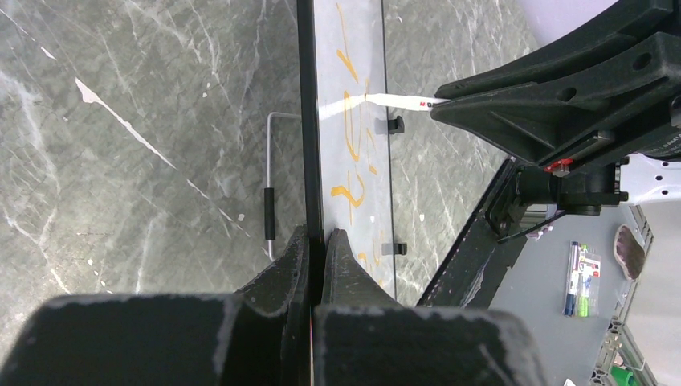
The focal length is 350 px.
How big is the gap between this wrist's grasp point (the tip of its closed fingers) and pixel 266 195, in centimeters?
21.8

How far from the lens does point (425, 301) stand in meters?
0.472

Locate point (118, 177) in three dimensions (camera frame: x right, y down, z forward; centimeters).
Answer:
(-18.6, -1.5, 28.9)

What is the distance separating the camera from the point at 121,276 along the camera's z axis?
29.0cm

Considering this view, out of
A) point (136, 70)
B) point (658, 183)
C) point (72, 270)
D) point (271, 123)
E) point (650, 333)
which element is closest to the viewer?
point (72, 270)

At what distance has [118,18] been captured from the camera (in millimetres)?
291

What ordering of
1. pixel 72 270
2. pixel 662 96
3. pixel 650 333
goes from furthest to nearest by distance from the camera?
pixel 650 333 > pixel 72 270 > pixel 662 96

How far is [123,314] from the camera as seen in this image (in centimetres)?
3.3

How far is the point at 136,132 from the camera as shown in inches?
11.70

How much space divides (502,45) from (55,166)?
0.622 m

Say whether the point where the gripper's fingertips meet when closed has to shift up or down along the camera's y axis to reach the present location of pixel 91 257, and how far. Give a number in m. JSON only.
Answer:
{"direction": "down", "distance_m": 0.033}

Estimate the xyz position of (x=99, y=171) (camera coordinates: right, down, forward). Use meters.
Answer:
(-0.197, -0.019, 0.283)

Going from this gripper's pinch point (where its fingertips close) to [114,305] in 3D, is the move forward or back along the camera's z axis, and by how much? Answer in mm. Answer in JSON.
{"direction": "back", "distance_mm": 116}

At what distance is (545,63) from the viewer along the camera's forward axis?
0.654 ft

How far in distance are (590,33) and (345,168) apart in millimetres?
154

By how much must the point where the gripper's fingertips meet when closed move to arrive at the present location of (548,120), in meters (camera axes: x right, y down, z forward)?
(0.135, -0.064, 0.063)

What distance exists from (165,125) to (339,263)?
0.897 ft

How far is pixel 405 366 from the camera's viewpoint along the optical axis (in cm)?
3.0

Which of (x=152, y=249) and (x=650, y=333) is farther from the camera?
(x=650, y=333)

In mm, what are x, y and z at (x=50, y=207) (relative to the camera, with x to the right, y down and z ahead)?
(-224, 10, 266)

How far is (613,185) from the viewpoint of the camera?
0.440 metres

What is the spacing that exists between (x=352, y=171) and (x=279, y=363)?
0.133 meters

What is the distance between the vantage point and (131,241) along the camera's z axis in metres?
0.294

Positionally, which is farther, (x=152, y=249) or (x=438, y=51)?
(x=438, y=51)

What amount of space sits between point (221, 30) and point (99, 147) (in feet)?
0.512

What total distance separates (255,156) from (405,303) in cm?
27.1

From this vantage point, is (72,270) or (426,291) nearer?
(72,270)
